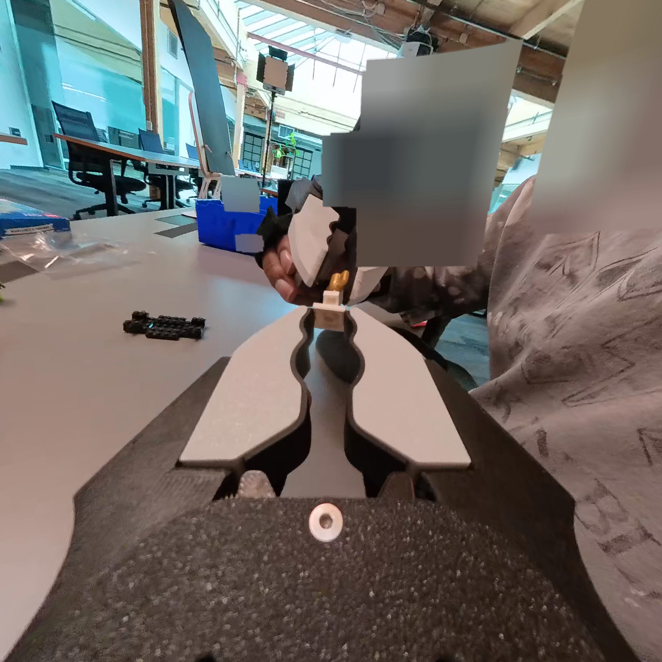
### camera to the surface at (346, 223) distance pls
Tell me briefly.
The camera is 0.23 metres from the surface at (346, 223).

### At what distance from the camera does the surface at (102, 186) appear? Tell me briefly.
Looks like 2.75 metres.

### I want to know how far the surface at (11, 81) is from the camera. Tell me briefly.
The depth is 4.00 metres.

